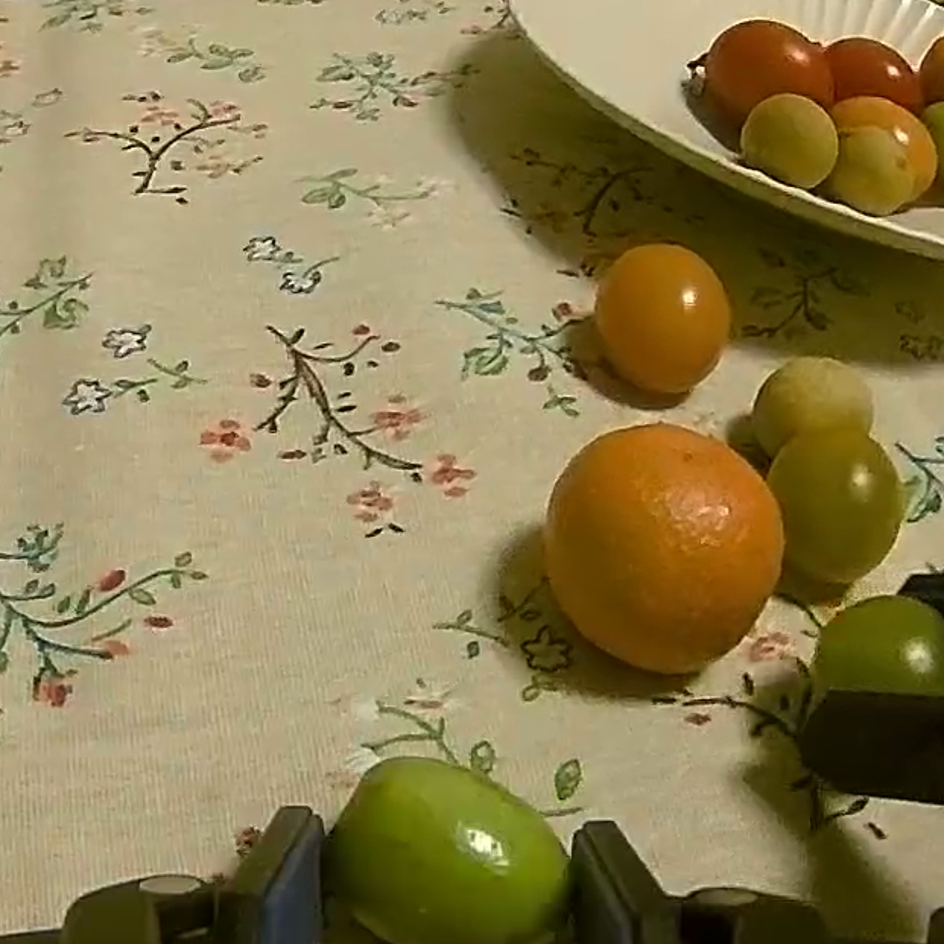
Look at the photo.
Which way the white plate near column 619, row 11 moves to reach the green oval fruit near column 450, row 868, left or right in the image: left.
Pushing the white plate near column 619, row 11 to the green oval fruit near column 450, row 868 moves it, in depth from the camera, closer
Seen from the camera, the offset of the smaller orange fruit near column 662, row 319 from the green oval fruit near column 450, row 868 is 4.5 cm to the right, 9.1 cm up and 9.4 cm forward.
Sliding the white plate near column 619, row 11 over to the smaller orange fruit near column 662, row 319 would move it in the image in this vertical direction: down.
